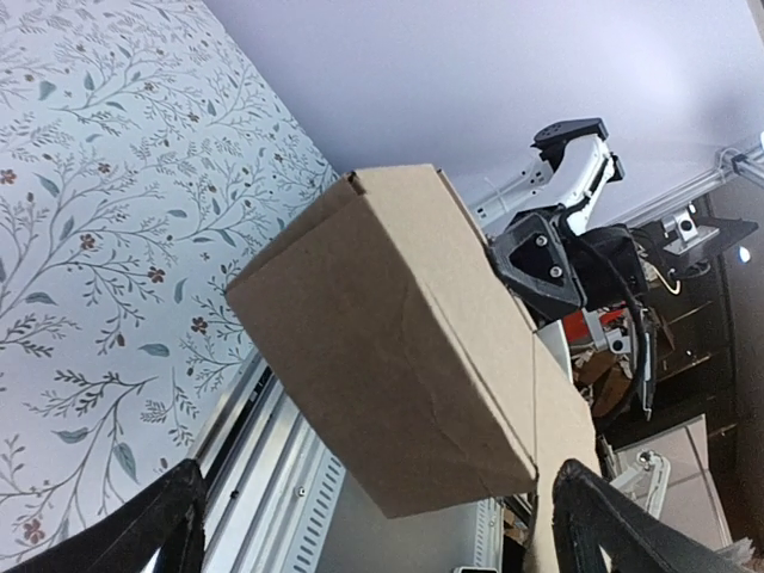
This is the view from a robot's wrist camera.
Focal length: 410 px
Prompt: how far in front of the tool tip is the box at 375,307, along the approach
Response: 32 mm

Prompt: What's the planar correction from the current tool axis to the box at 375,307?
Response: left 1 mm and up 36 mm

